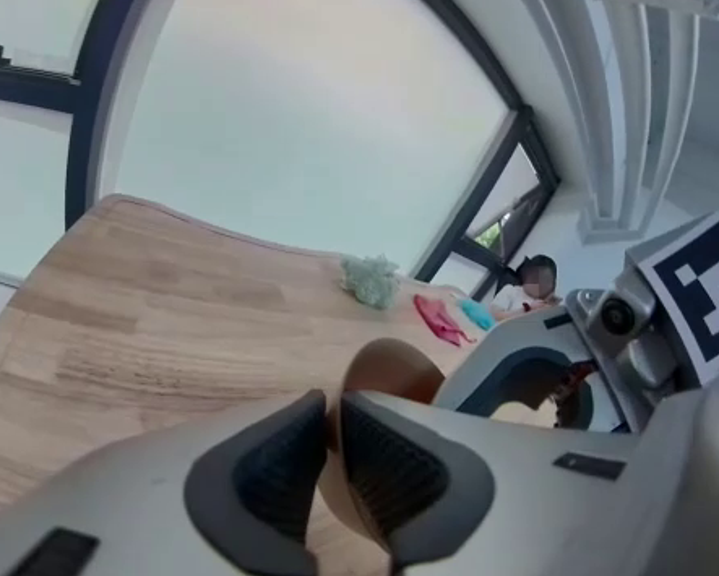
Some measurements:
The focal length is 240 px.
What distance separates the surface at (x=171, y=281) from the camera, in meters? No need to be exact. 0.29 meters.
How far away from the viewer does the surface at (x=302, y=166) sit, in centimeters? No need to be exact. 79 centimeters.
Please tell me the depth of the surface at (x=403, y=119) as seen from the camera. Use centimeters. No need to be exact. 84 centimeters.
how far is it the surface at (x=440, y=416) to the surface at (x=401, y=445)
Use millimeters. 17 millimeters.
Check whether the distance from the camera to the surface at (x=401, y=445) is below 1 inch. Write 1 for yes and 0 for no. 0
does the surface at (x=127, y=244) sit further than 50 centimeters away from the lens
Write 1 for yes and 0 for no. 0
